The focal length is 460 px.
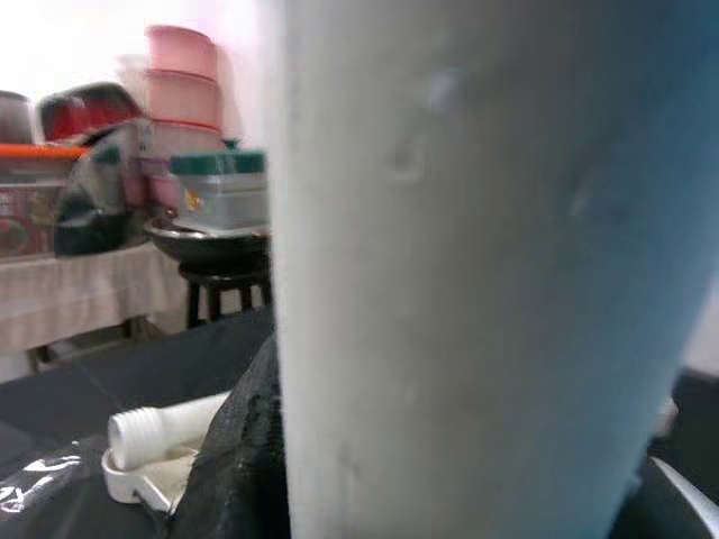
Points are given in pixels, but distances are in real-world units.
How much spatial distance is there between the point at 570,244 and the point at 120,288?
120.0 cm

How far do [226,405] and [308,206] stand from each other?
0.131 feet

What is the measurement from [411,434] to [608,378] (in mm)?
28

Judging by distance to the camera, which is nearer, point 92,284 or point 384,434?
point 384,434

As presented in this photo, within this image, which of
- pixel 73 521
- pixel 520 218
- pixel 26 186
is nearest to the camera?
pixel 520 218

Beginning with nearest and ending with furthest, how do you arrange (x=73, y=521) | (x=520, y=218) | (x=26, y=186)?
(x=520, y=218) → (x=73, y=521) → (x=26, y=186)

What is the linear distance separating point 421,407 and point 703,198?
0.163 feet

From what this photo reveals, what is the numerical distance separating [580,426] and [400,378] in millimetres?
27

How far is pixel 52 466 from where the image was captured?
43.4cm

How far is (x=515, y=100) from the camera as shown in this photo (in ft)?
0.163

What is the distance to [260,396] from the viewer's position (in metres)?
0.076

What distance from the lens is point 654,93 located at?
0.049m

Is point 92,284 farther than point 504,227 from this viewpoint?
Yes

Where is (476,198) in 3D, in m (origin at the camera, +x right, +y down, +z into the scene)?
(0.014, -0.009, 0.054)

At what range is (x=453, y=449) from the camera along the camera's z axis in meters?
0.065

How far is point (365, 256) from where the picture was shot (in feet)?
0.198

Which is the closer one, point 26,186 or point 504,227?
point 504,227

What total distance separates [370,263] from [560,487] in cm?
4.8

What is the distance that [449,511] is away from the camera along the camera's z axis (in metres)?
0.073

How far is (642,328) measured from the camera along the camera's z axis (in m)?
0.061

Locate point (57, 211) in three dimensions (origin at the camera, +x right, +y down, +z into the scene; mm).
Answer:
(-689, -147, 1014)

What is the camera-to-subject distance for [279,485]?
0.229 ft

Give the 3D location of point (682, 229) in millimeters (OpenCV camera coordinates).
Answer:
(44, -6, 61)
